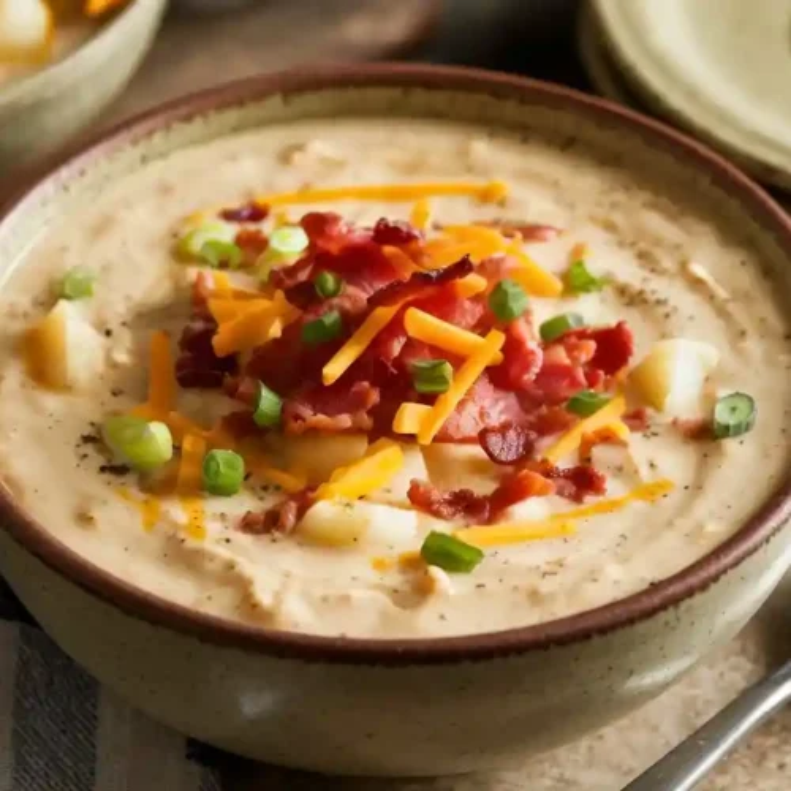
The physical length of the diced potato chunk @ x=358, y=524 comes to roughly 2 cm.
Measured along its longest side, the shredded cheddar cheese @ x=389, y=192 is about 5 cm.
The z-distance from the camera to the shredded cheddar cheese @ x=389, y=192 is 41 cm.
